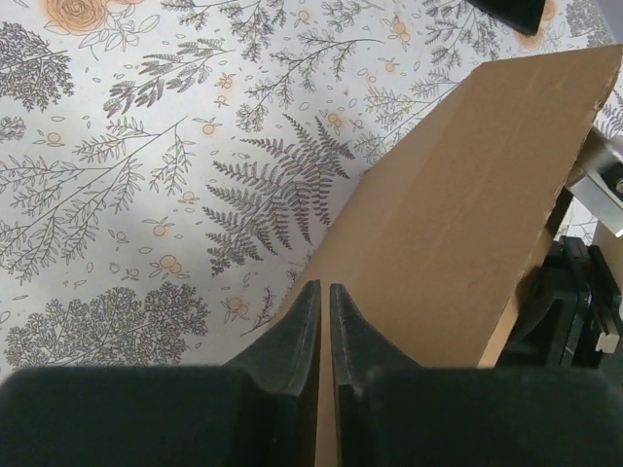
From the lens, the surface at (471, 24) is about 16 inches away.
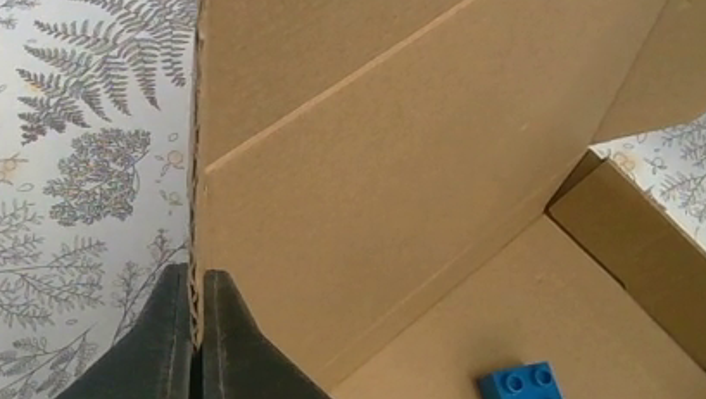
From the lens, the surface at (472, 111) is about 9 inches away.
